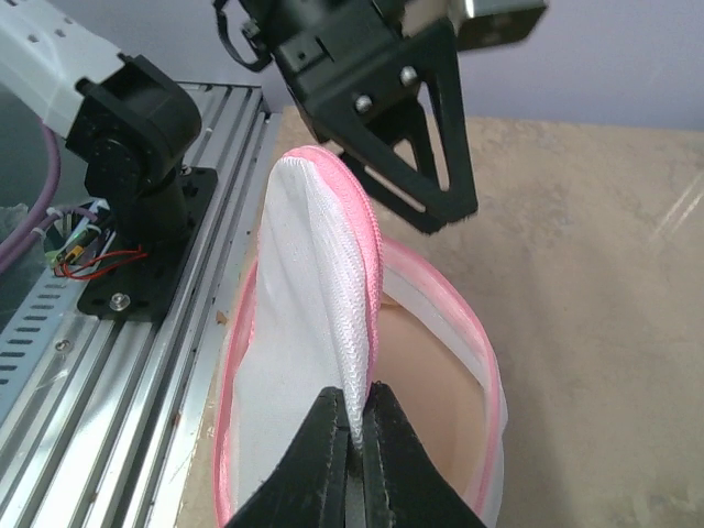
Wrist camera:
Comparing the point at <661, 122> and the aluminium rail at pixel <121, 362>, the smaller distance from the camera belongs to the aluminium rail at pixel <121, 362>.
The scene depth at the point at <50, 488> is 10.3 inches.
The point at <519, 327> sits deeper in the scene than the point at <185, 446>, by 2.9 inches.
In this image, the depth of the point at <246, 224> is roughly 16.9 inches.
From the camera's viewpoint, the farther of the point at <119, 502> and the point at <58, 163> is the point at <58, 163>.
